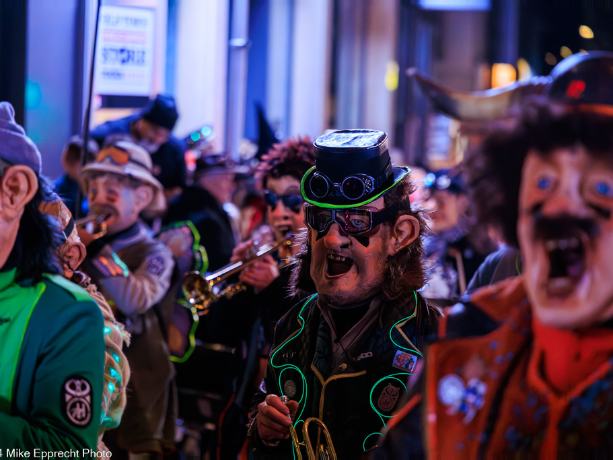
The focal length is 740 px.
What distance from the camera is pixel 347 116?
21.3 meters

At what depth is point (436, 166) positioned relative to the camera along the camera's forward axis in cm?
2128

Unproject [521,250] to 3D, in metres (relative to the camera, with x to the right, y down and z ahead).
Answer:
(0.58, 0.05, 1.97)

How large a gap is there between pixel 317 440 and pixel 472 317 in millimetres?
906

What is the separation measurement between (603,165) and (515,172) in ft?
0.73

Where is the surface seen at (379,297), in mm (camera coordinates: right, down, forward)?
(277, 256, 2802)

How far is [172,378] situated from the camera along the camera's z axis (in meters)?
4.95

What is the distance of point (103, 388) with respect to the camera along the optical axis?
2841 mm

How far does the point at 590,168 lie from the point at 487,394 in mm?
637

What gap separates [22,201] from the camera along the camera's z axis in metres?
2.73

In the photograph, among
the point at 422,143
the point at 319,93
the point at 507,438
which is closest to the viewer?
the point at 507,438

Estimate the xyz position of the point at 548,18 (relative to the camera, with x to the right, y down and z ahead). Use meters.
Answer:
(4.46, -3.89, 13.51)

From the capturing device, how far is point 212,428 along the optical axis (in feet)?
17.8

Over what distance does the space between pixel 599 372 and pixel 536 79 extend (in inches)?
50.8

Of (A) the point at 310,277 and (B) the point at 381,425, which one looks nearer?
(B) the point at 381,425

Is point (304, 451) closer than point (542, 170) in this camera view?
No

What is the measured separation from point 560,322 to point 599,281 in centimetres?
14

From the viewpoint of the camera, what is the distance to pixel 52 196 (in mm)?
2884

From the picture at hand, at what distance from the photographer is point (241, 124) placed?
40.4 ft

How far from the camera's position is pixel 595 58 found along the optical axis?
192 centimetres

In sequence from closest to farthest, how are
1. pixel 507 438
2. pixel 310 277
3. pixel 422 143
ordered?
pixel 507 438 < pixel 310 277 < pixel 422 143

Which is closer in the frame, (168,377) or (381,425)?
(381,425)

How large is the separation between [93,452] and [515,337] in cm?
154
